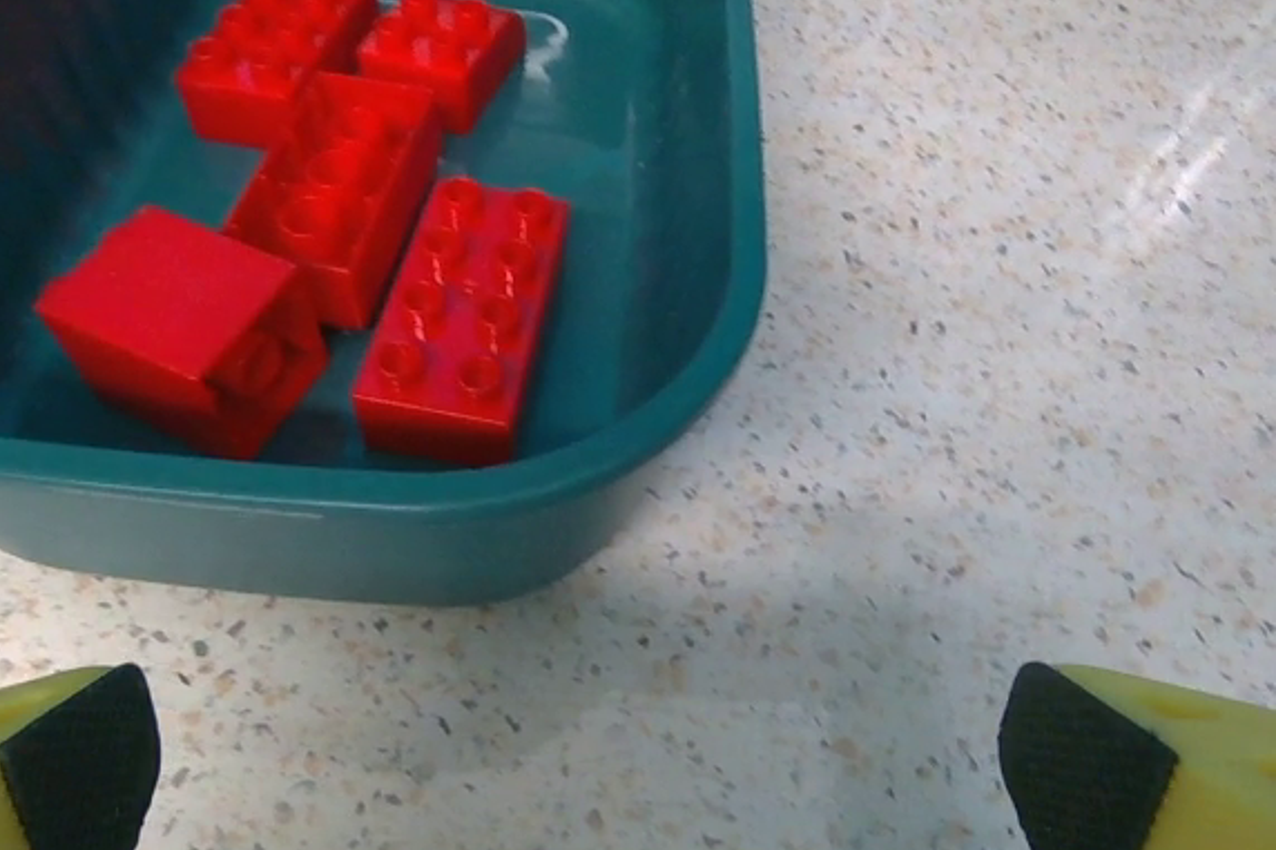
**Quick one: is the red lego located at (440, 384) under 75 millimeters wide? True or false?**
true

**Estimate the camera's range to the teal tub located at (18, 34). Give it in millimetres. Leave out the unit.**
192

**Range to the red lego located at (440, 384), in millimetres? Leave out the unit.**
171

